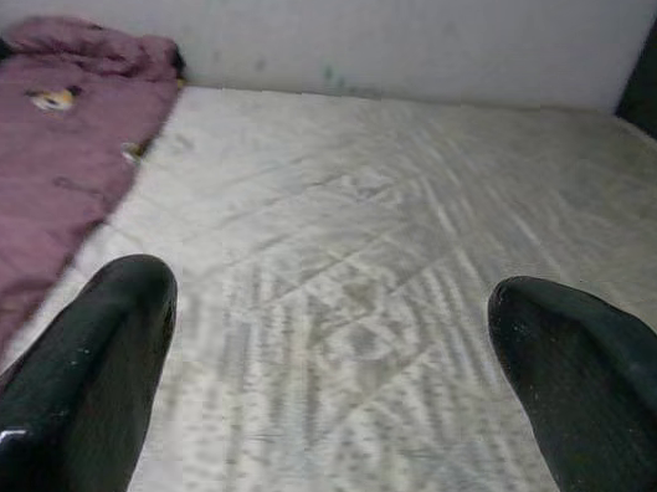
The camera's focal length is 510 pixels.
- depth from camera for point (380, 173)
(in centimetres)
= 103
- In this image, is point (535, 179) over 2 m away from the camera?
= nope
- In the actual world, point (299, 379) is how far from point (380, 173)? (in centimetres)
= 56
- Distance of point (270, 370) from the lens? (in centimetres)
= 57
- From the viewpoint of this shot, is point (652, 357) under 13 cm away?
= yep
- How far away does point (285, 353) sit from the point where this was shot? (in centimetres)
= 60
